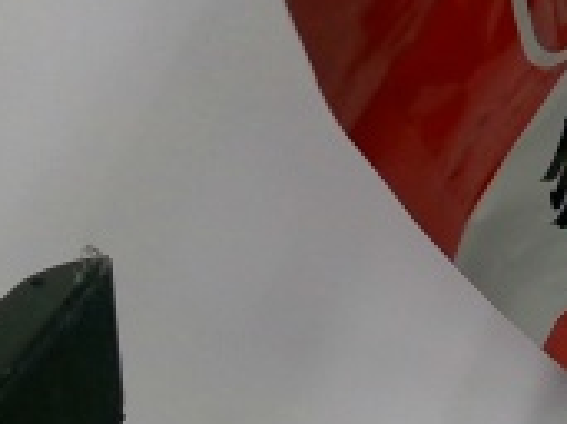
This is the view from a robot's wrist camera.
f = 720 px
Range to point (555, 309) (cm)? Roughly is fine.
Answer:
17
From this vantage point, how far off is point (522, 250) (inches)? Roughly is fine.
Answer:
6
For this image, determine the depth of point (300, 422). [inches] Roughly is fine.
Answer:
10
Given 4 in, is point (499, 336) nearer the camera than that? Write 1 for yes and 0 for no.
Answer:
0
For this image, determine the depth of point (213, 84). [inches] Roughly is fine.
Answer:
12
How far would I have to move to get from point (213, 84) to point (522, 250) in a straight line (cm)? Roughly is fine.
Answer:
18
